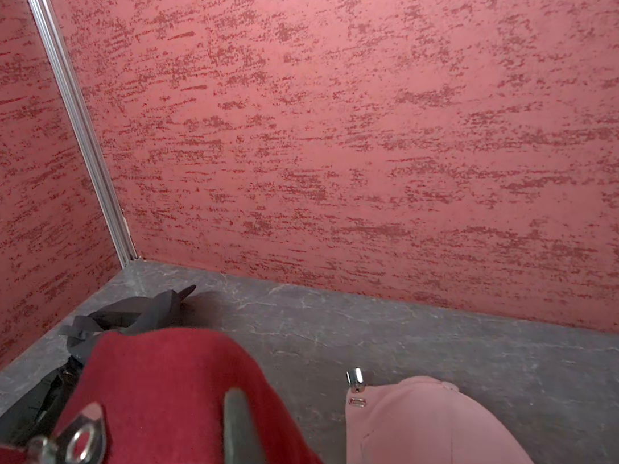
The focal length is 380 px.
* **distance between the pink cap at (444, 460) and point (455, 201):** 12 inches
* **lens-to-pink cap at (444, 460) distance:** 17 inches
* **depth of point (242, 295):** 30 inches
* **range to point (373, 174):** 25 inches
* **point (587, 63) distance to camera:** 19 inches
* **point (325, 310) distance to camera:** 28 inches
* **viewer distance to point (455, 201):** 24 inches
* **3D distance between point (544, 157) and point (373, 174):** 8 inches
